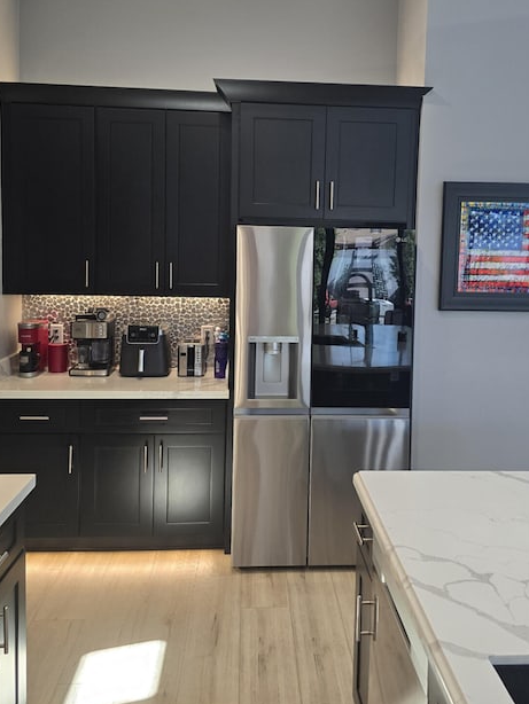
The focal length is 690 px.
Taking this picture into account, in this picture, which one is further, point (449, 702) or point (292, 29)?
point (292, 29)

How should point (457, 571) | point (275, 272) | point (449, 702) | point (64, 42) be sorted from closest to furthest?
point (449, 702) → point (457, 571) → point (275, 272) → point (64, 42)

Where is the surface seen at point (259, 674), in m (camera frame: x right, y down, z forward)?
(-0.01, 1.23, 2.76)

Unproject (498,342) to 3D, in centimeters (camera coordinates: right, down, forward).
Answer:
(122, -5, 356)

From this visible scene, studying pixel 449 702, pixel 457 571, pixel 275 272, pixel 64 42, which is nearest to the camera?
pixel 449 702

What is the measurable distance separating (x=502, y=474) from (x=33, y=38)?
11.6 feet

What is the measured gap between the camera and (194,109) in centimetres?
371

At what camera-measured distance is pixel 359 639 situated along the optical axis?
2.25 m

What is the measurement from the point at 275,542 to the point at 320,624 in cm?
55

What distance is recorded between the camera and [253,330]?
3.40 meters

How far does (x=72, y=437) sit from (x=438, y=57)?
2702 millimetres

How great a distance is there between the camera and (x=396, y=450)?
11.6 ft

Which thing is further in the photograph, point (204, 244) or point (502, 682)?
point (204, 244)

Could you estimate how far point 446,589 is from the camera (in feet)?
4.87

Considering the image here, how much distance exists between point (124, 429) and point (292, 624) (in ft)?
4.26

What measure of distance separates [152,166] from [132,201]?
8.5 inches

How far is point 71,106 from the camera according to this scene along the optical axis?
3684 mm

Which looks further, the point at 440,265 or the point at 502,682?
the point at 440,265

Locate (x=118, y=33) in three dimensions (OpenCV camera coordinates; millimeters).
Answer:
(-860, -1878, 4009)

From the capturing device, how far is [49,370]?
4070 mm

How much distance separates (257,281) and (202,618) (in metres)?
1.55

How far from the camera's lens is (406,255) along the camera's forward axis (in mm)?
3375

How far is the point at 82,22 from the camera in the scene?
3987mm
